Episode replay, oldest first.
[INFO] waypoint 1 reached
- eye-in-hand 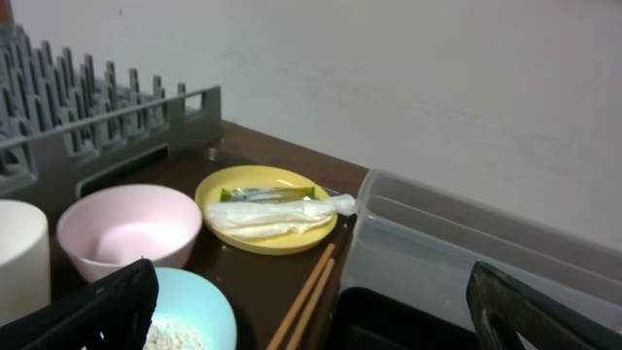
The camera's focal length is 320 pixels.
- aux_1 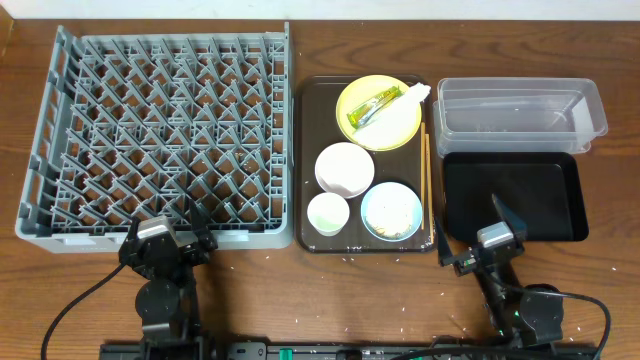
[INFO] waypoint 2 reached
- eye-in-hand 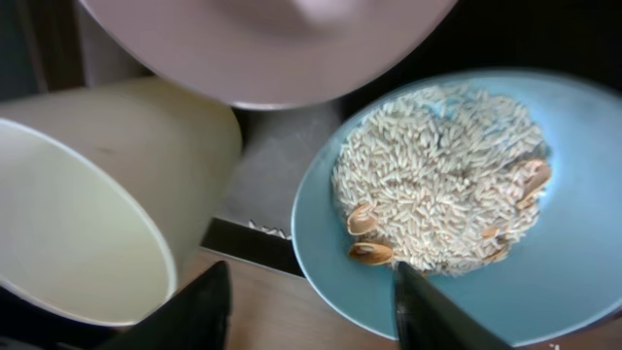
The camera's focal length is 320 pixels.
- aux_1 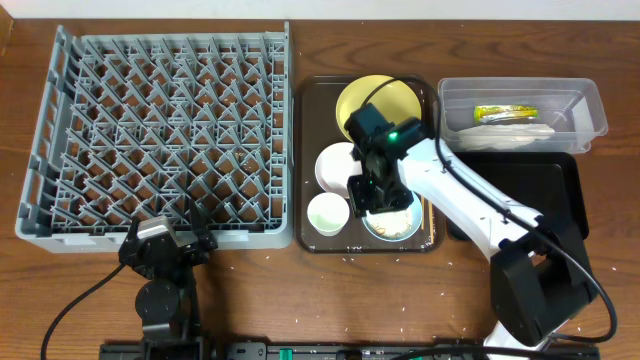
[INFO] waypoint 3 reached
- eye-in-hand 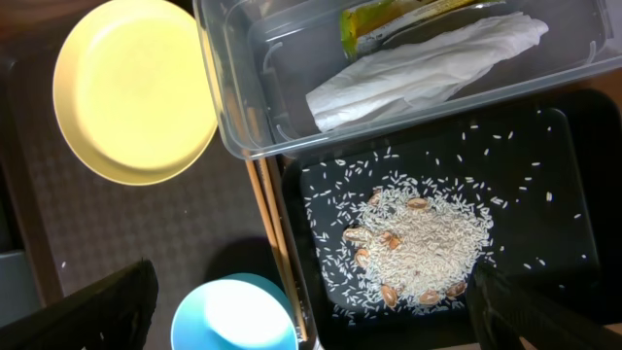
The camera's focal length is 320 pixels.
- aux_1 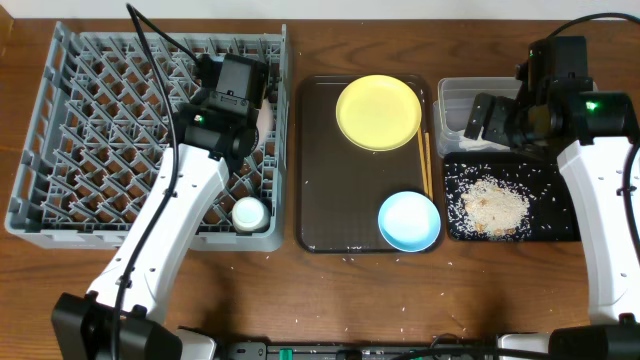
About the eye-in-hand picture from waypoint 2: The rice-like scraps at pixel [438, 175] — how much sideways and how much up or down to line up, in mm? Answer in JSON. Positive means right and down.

{"right_mm": 62, "down_mm": -8}

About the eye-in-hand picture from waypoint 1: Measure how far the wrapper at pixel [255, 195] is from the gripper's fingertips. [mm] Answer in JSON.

{"answer_mm": 340}

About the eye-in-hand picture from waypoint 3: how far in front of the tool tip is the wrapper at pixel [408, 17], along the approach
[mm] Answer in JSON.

{"answer_mm": 224}

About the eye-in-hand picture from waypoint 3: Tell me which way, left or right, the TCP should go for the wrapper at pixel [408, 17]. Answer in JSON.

{"answer": "right"}

